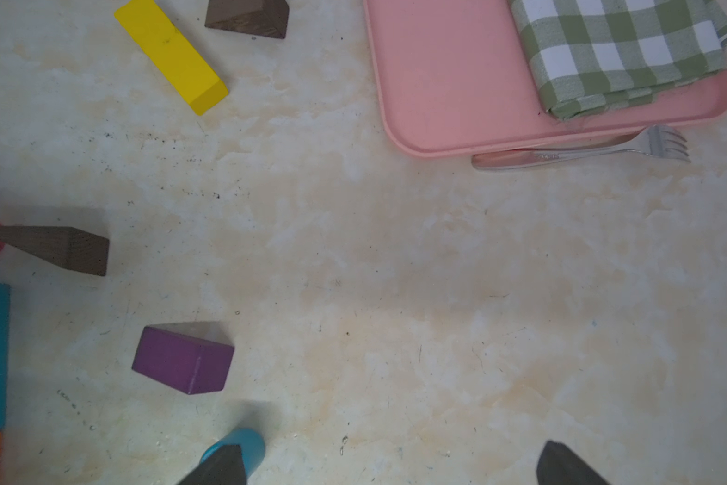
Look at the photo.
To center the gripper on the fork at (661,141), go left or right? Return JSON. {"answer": "right"}
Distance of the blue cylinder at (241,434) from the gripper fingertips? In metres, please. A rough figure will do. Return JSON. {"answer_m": 0.16}
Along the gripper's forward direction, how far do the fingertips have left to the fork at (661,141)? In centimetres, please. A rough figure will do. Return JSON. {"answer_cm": 21}
